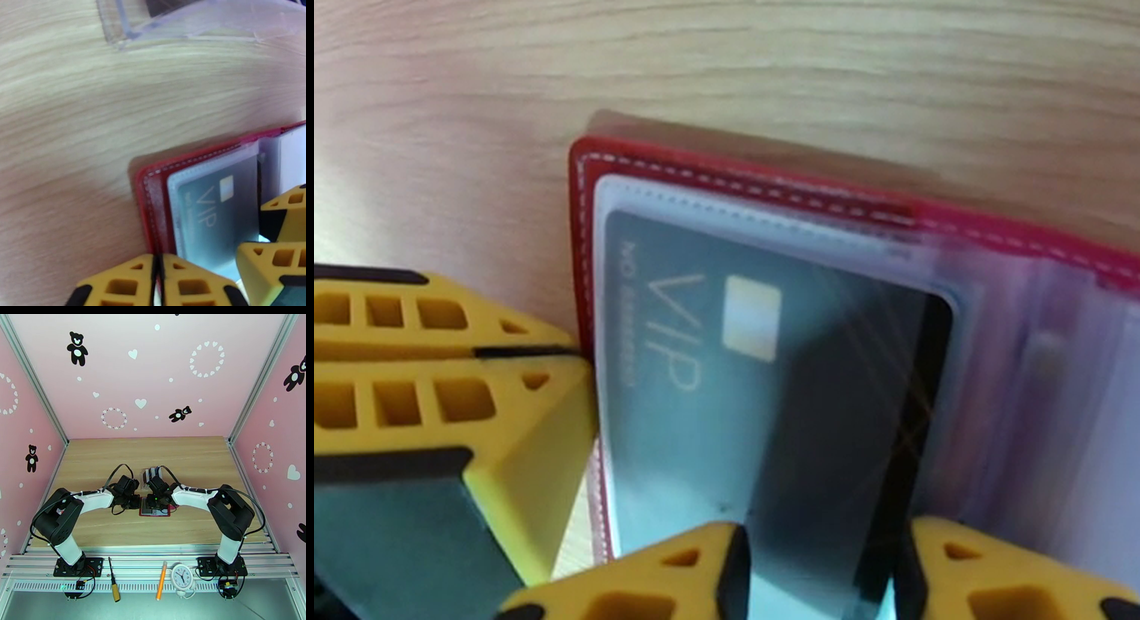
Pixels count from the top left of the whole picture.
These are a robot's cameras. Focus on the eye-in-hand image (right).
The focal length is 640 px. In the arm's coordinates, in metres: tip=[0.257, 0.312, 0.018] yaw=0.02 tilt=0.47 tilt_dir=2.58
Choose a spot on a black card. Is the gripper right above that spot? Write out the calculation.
Black card: at (851, 437)
Spot straight below the gripper: (826, 545)
Offset right in the image ≈ 0.004 m
Offset up in the image ≈ 0.021 m
Image right, in the arm's axes = (cos(yaw), sin(yaw)) = (cos(0.02), sin(0.02)) = (1.000, 0.020)
Image up, in the arm's axes = (-sin(yaw), cos(yaw)) = (-0.020, 1.000)
Move = offset right * image right + offset up * image up = 0.004 * (1.000, 0.020) + 0.021 * (-0.020, 1.000) = (0.004, 0.021) m
Target = tip + move = (0.257, 0.312) + (0.004, 0.021) = (0.261, 0.333) m
Length of the move = sqrt(0.004^2 + 0.021^2) = 0.021 m
Lined up (within 0.02 m)? 0.021 >= 0.02, so no
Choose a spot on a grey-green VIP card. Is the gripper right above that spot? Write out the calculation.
Grey-green VIP card: at (688, 363)
Spot straight below the gripper: (826, 545)
Offset right in the image ≈ -0.021 m
Offset up in the image ≈ 0.028 m
Image right, in the arm's axes = (cos(yaw), sin(yaw)) = (cos(0.02), sin(0.02)) = (1.000, 0.020)
Image up, in the arm's axes = (-sin(yaw), cos(yaw)) = (-0.020, 1.000)
Move = offset right * image right + offset up * image up = -0.021 * (1.000, 0.020) + 0.028 * (-0.020, 1.000) = (-0.022, 0.028) m
Target = tip + move = (0.257, 0.312) + (-0.022, 0.028) = (0.235, 0.340) m
Length of the move = sqrt((-0.022)^2 + 0.028^2) = 0.036 m
Lined up (within 0.02 m)? 0.036 >= 0.02, so no
